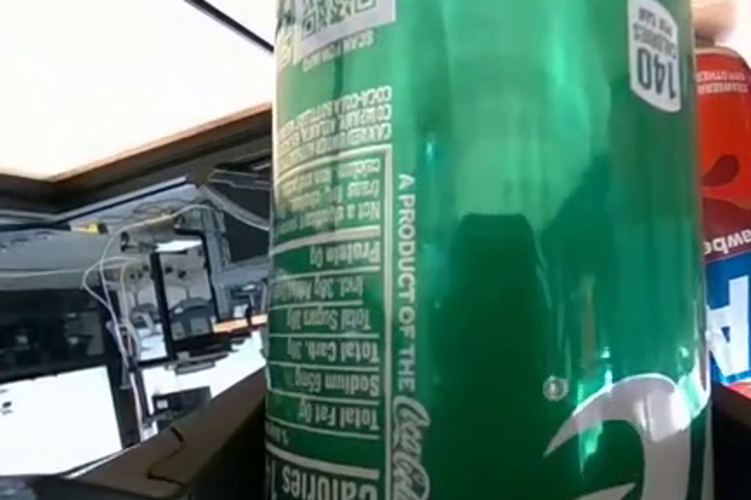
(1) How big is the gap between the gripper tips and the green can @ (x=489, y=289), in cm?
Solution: Around 4.7 cm
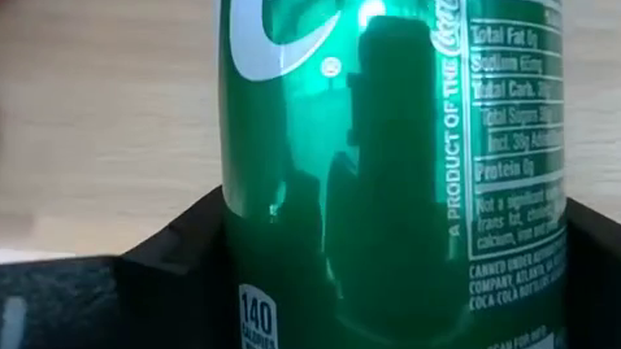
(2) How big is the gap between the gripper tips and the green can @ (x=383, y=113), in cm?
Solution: Around 5.3 cm
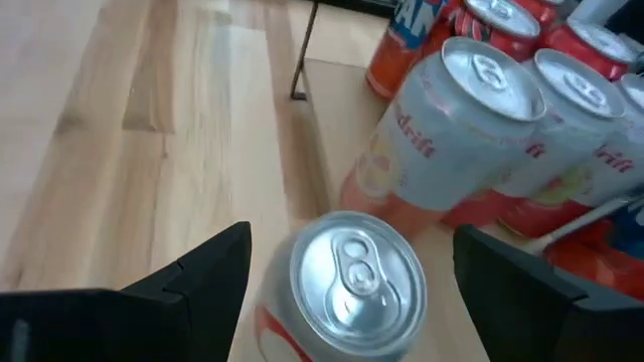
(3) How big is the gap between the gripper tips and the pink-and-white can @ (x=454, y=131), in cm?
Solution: Around 7.0 cm
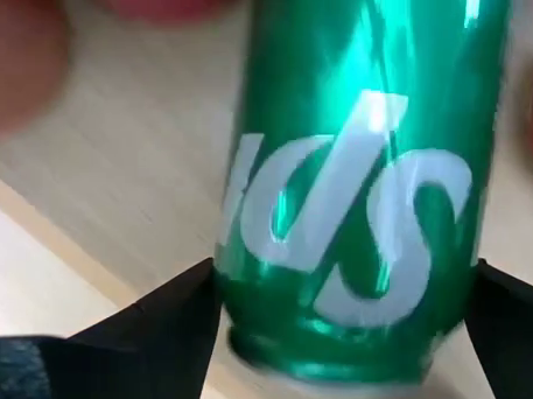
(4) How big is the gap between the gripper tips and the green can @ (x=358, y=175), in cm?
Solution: Around 4.6 cm
